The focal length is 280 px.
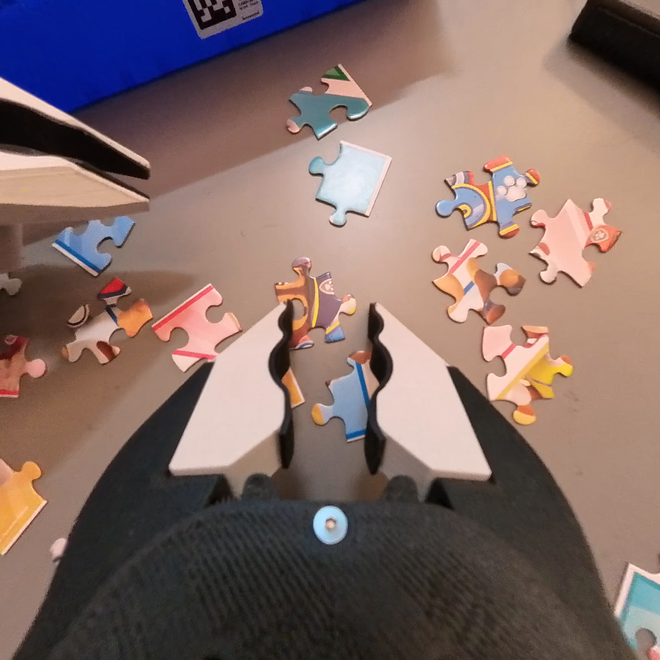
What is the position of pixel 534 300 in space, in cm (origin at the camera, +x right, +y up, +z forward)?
(11.2, 1.6, 15.3)

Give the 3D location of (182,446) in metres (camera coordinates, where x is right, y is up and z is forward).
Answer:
(-0.035, -0.028, 0.067)

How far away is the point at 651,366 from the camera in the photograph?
146 millimetres

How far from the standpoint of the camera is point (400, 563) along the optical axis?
45 millimetres

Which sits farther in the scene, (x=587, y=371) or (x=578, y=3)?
(x=578, y=3)

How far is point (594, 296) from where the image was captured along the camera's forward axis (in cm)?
15.2

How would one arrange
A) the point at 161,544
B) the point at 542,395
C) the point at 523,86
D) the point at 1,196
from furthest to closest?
the point at 523,86, the point at 542,395, the point at 1,196, the point at 161,544

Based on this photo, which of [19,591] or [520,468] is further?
[19,591]

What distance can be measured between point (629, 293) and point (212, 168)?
246 millimetres

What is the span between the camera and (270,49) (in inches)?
7.05

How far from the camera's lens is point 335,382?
0.15 meters

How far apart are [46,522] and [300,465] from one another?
13.9 centimetres

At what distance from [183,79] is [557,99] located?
22.9 cm

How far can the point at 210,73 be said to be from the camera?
179 millimetres

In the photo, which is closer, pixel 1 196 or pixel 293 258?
pixel 1 196

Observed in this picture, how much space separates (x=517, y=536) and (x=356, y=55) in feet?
0.80

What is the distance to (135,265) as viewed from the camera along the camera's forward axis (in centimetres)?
16.6

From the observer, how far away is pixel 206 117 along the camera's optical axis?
17.6cm

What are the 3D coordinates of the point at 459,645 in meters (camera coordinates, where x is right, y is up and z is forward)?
(0.017, -0.042, 0.038)

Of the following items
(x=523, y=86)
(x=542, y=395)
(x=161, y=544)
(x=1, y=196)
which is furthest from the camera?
(x=523, y=86)

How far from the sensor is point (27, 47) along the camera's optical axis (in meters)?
0.14

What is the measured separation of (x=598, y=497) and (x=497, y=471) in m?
0.13

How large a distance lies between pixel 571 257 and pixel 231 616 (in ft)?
0.66
